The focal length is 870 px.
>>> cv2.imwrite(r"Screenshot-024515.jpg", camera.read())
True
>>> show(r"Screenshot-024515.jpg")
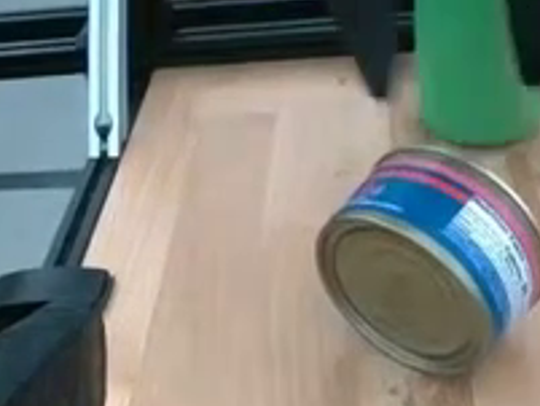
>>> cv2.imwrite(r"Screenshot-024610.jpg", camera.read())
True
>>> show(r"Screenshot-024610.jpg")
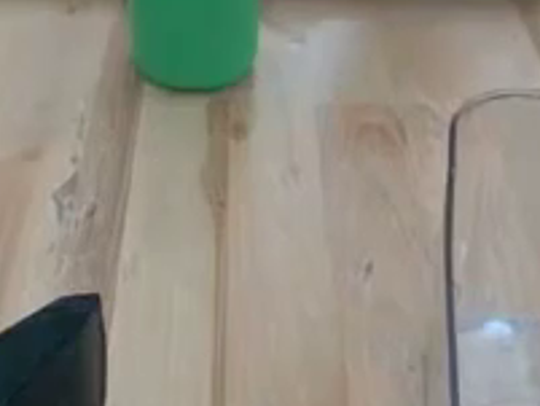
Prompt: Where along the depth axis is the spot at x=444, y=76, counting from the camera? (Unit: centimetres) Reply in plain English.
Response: Its depth is about 50.2 centimetres.

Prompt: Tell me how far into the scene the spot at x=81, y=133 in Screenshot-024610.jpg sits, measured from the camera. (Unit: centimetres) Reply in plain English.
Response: 44.8 centimetres or so.

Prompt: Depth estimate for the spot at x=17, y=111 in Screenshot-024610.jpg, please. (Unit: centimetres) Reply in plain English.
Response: The spot at x=17, y=111 in Screenshot-024610.jpg sits about 45.8 centimetres away.

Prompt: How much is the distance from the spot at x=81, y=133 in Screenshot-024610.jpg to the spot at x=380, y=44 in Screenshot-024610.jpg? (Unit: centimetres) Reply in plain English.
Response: 19.2 centimetres

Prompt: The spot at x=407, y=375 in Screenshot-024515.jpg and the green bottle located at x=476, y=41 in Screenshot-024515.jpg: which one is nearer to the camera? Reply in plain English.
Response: The spot at x=407, y=375 in Screenshot-024515.jpg is in front.

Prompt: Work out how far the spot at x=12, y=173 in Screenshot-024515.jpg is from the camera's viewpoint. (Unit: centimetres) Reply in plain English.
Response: Somewhere near 201.1 centimetres.

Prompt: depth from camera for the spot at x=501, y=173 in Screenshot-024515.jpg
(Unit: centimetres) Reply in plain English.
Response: It's about 46.4 centimetres away.

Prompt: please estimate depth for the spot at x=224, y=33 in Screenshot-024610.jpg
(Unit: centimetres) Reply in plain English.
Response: It's about 46.0 centimetres away.

